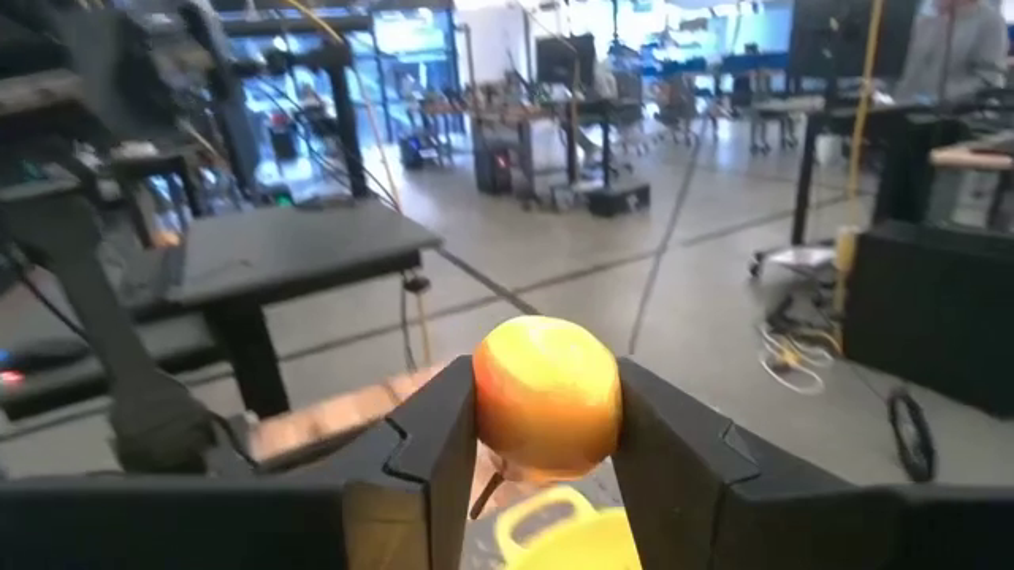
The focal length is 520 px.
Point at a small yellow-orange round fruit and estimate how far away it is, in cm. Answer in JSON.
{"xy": [544, 364], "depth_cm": 9.1}
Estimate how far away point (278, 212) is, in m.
1.308
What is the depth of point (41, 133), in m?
0.255
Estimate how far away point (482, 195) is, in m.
5.611
